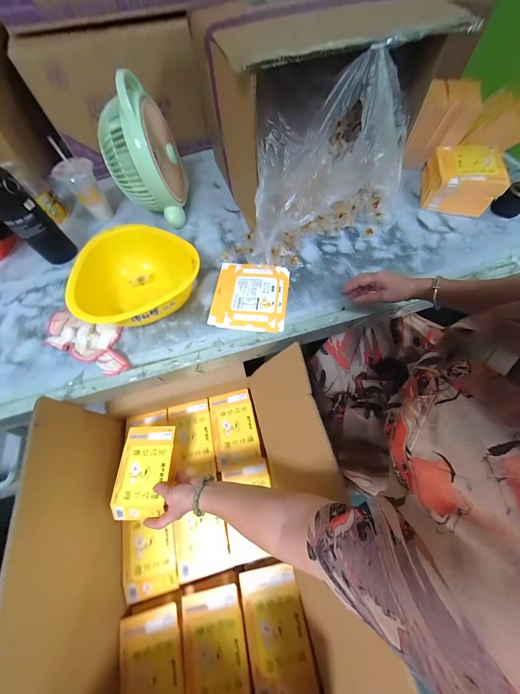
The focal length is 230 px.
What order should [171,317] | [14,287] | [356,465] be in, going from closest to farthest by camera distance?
1. [356,465]
2. [171,317]
3. [14,287]

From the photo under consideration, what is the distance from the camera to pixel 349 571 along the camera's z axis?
183 mm

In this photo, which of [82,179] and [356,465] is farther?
[82,179]

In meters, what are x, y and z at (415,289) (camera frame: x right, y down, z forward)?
(0.269, -0.100, 0.393)

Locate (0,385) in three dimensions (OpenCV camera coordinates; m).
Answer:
(-0.491, 0.072, 0.431)

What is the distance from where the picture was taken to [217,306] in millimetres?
479

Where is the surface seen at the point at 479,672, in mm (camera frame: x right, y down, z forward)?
(103, 153, 107)

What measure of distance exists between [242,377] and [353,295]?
12.03 inches

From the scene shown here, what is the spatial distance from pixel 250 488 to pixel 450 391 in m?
0.307

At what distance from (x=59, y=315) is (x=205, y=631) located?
650mm

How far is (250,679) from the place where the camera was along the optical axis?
37.9 cm

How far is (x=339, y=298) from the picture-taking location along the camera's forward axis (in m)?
0.489

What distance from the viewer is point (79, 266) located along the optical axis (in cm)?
41.8

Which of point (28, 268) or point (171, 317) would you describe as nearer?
point (171, 317)

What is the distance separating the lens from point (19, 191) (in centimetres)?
43.4

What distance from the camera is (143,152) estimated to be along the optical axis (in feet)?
1.514

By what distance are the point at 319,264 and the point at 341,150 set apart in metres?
0.307

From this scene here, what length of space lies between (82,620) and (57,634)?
5.1cm

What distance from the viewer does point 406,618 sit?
136mm

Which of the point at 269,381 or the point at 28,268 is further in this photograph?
the point at 28,268

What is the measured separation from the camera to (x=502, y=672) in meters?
0.103

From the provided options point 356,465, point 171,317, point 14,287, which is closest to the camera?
point 356,465

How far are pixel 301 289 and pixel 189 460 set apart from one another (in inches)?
18.15
